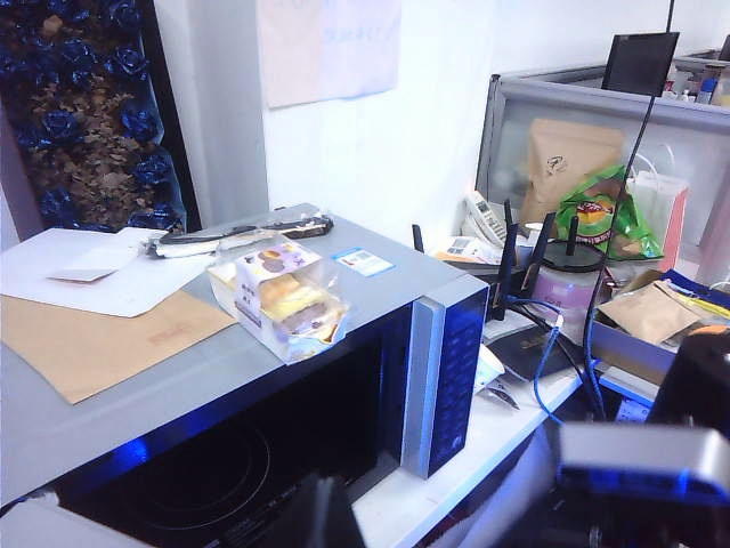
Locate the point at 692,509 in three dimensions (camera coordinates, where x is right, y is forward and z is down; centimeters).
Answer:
(15.7, 25.6, 11.6)

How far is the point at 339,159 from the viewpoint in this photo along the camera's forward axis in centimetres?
90.6

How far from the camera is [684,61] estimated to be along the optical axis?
6.173 feet

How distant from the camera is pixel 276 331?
1.332 feet

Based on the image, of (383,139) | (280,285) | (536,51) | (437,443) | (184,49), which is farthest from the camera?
(536,51)

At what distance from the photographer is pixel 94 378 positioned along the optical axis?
384 millimetres

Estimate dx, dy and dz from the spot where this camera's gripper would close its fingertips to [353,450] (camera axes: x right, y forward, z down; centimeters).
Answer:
(-1.7, 52.8, 17.3)

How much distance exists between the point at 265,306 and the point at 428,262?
0.768 ft

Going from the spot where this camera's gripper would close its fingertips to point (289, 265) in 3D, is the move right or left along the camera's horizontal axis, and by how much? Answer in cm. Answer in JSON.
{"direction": "left", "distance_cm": 6.1}

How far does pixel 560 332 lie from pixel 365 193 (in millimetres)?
435

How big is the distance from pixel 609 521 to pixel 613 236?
838 mm

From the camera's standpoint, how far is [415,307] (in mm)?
520

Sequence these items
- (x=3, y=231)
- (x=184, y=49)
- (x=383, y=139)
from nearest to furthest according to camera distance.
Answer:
(x=3, y=231)
(x=184, y=49)
(x=383, y=139)

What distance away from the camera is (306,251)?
442mm

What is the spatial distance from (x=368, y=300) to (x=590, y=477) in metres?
0.286

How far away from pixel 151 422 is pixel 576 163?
1.019 metres

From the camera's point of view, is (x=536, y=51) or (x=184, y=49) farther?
(x=536, y=51)

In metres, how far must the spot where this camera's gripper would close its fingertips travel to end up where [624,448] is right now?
0.198

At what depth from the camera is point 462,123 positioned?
3.712ft

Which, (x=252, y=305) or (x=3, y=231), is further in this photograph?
(x=3, y=231)

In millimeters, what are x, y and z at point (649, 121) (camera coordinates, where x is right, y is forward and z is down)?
(567, 1075, -317)

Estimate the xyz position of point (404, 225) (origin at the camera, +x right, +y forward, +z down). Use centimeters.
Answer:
(6.4, 111.8, -10.7)

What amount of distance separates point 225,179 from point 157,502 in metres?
0.541

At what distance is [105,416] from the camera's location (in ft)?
1.156

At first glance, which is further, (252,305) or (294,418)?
(294,418)

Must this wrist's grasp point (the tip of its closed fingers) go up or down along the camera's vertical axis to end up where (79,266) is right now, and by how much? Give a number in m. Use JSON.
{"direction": "up", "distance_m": 0.047}

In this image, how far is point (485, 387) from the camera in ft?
2.549
